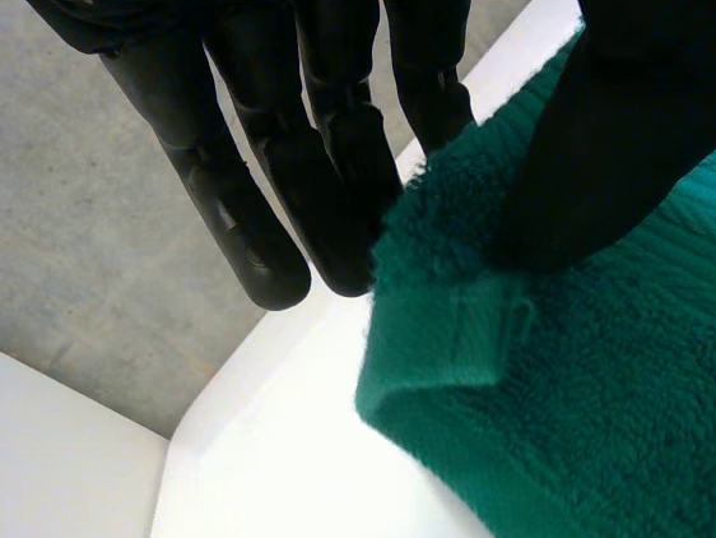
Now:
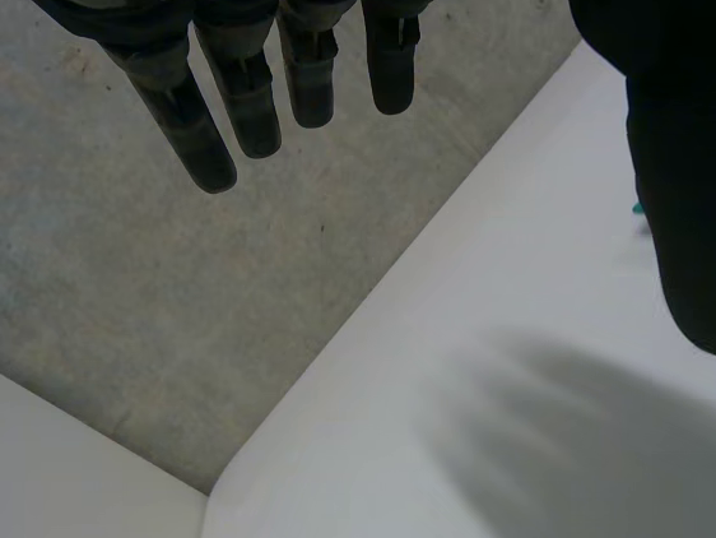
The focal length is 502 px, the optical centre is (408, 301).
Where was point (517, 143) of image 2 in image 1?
[538, 23]
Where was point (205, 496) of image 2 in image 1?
[167, 440]
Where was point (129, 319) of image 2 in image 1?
[61, 230]
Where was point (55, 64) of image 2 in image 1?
out of view
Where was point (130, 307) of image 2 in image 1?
[61, 216]
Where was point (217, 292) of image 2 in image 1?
[170, 200]
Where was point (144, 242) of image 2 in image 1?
[74, 134]
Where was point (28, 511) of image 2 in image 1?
out of view
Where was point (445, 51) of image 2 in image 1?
out of view
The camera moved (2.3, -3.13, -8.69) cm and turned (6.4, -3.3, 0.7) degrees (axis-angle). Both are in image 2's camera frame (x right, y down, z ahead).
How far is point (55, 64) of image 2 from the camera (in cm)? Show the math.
In image 1: out of view, so can't triangulate
Estimated depth: about 52.8 cm
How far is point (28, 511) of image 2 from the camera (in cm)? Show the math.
In image 1: out of view, so can't triangulate
Estimated depth: about 43.1 cm
